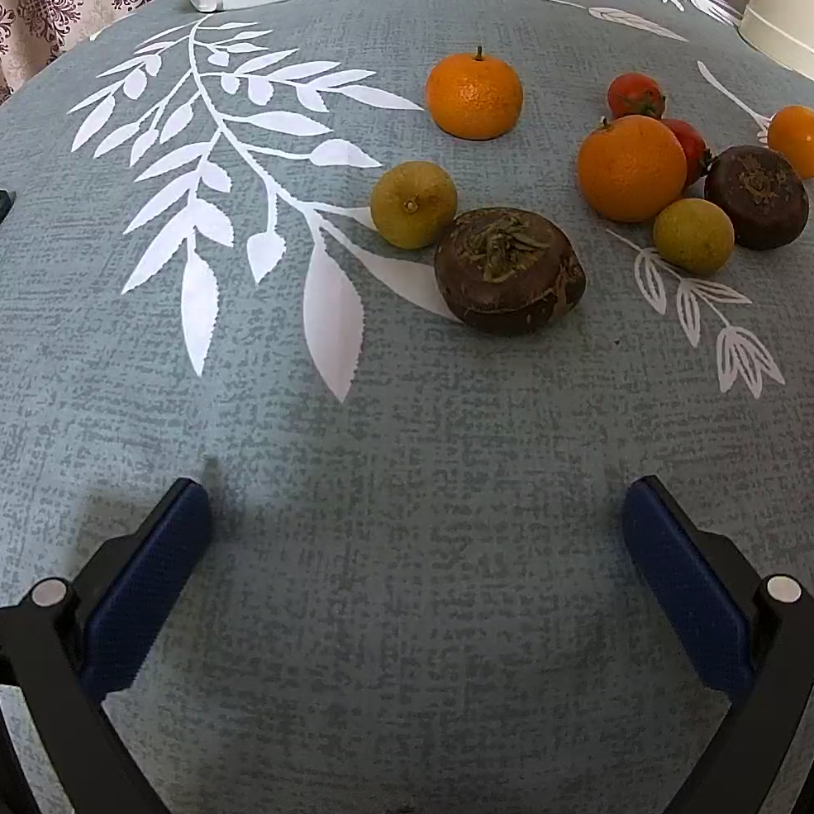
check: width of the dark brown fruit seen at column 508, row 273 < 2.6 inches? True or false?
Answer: true
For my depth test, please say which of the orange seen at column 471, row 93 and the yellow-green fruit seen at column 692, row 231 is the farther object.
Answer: the orange
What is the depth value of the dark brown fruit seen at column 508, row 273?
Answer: approximately 5 inches
